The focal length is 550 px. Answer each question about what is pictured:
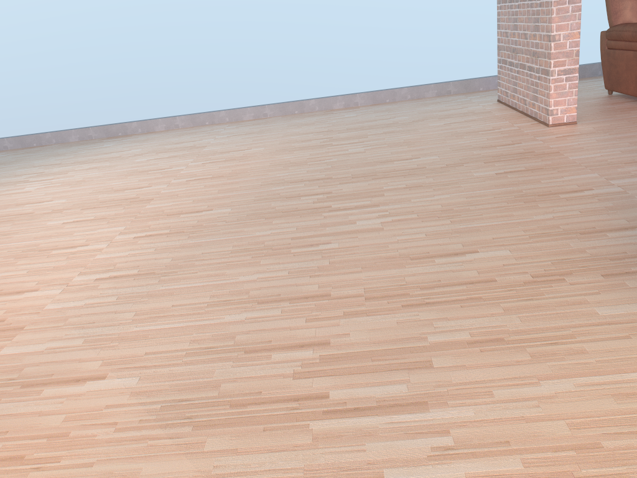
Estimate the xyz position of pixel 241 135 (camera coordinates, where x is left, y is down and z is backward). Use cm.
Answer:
(77, -103, -550)

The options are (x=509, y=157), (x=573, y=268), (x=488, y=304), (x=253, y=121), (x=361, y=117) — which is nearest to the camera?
(x=488, y=304)

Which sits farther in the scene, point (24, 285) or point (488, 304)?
point (24, 285)

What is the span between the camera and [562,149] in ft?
11.5

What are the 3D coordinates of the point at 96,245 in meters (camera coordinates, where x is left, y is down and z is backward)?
(1.18, 0.03, -2.93)

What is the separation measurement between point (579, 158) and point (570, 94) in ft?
3.27

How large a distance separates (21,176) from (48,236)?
2.16 m

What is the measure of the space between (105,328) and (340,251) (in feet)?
3.32

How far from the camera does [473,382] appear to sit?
149cm

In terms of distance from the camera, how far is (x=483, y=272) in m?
2.08

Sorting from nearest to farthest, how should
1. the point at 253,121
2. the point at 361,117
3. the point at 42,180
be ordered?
1. the point at 42,180
2. the point at 361,117
3. the point at 253,121

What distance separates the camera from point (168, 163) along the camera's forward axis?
468 centimetres

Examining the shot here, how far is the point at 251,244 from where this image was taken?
8.73 ft

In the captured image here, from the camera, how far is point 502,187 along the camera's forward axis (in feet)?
9.75

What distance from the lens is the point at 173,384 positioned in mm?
1654

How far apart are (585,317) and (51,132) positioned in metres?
6.43

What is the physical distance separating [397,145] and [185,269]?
2287mm

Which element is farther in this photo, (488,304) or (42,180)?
(42,180)

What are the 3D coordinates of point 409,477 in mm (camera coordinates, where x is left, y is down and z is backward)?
(-199, 524, -1213)

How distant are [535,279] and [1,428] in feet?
5.81

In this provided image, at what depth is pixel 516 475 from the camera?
1182mm

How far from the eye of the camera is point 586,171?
120 inches

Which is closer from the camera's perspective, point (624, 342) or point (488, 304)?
point (624, 342)
